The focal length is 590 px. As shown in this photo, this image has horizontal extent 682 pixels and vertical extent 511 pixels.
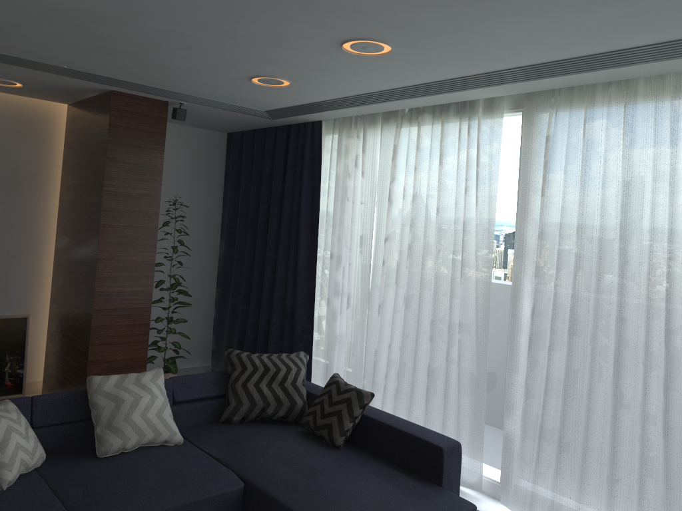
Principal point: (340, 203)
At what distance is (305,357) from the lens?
4182 mm

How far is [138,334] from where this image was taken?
4.57 meters

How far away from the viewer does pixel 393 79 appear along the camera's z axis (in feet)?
11.5

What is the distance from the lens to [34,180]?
5127mm

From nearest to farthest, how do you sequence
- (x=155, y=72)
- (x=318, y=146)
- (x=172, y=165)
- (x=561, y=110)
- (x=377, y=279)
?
1. (x=561, y=110)
2. (x=155, y=72)
3. (x=377, y=279)
4. (x=318, y=146)
5. (x=172, y=165)

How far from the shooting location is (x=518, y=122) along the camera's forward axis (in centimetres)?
386

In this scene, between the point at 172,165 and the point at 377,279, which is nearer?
the point at 377,279

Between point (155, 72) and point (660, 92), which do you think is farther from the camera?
point (155, 72)

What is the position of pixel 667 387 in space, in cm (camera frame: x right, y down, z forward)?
(160, 91, 289)

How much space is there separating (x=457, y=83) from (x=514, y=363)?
1.73m

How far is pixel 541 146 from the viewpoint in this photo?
3567 mm

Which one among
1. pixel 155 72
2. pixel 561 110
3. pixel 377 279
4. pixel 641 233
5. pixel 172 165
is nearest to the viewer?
pixel 641 233

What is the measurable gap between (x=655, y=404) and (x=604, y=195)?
1099 millimetres

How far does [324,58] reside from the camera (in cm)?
316

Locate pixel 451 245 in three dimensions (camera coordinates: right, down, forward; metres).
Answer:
(0.77, 0.30, 4.11)

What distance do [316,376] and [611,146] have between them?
10.0ft

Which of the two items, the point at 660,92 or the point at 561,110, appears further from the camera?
the point at 561,110

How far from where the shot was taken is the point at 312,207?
16.9 feet

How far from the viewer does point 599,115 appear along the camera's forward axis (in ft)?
10.9

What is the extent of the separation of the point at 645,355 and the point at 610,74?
1.46 metres

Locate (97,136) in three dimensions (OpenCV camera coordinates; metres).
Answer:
(-1.88, -0.51, 4.55)

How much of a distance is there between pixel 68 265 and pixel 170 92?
1.71 m

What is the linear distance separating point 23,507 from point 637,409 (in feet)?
9.84
